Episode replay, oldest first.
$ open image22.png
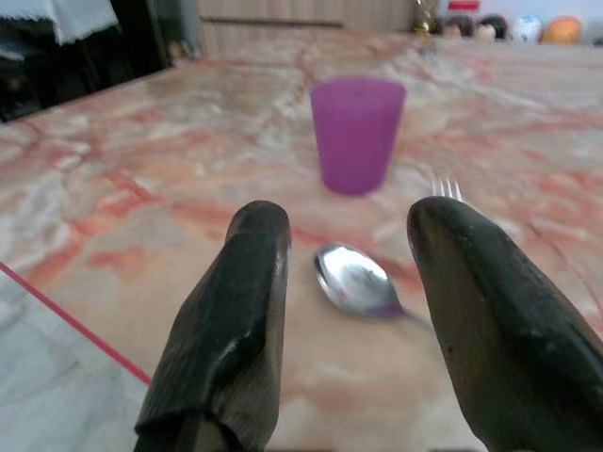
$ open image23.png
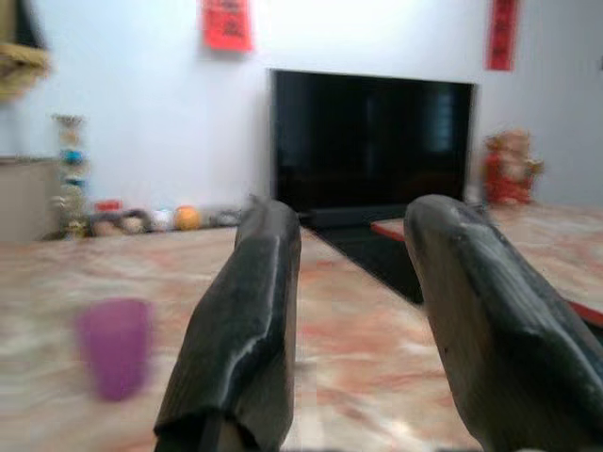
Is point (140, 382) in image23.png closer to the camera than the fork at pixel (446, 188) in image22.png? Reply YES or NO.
NO
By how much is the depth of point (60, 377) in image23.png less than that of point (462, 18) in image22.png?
80.6 cm
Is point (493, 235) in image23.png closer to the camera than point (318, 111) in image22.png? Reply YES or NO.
YES
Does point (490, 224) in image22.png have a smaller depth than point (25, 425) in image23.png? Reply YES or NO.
YES
